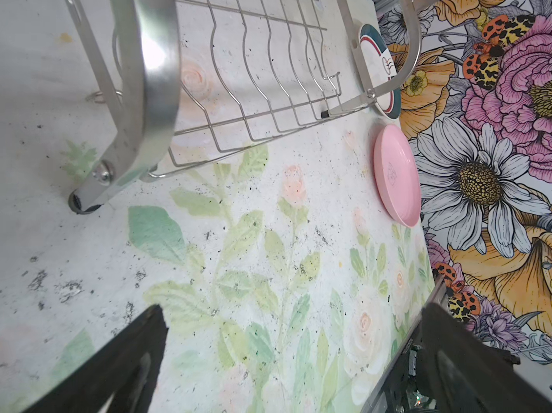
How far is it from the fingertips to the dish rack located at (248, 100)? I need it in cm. Close to 23.3cm.
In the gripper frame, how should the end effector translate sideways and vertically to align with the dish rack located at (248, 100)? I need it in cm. Move the gripper 5.2cm to the left and 2.6cm up.
